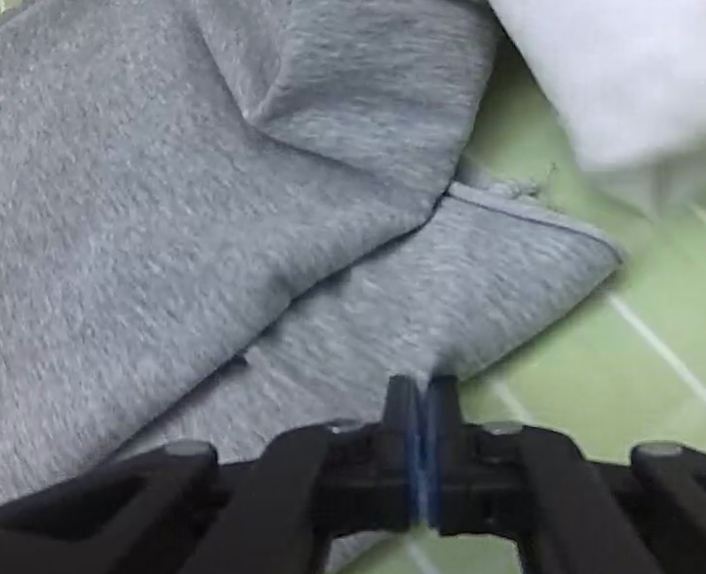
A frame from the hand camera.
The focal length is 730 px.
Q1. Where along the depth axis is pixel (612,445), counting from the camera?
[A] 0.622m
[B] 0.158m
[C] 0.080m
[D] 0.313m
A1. B

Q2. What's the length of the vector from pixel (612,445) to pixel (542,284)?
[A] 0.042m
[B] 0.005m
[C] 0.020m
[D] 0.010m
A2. A

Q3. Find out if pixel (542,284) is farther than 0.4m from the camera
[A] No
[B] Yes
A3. A

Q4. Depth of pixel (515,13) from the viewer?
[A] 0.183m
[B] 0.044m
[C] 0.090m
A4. A

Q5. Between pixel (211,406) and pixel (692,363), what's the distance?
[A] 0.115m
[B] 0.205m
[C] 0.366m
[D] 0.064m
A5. A

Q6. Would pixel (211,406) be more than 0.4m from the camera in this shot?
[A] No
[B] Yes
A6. A

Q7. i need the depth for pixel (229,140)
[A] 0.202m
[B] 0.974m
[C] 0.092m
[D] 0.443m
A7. A

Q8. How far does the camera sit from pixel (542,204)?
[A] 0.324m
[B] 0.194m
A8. B

